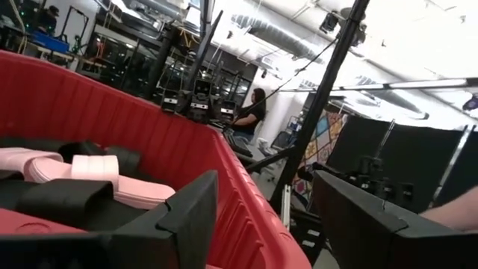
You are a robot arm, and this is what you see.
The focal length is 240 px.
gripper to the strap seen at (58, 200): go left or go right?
Should be left.

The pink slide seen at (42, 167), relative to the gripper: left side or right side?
Left, I think.

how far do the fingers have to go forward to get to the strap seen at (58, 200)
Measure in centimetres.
Approximately 16 cm.

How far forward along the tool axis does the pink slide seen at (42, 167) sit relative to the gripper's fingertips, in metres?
Around 0.25 m forward.

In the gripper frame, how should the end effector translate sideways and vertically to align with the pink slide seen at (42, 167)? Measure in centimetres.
Shift 34 cm left and 13 cm down.

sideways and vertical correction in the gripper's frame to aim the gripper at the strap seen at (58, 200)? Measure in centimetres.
Move 24 cm left and 12 cm down.

